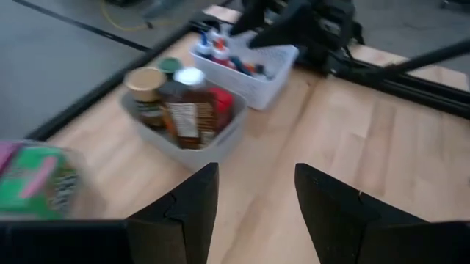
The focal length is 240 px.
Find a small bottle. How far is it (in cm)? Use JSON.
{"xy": [221, 51], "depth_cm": 46.4}
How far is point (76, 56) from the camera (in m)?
2.02
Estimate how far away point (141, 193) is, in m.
0.38
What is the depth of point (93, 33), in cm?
226.5
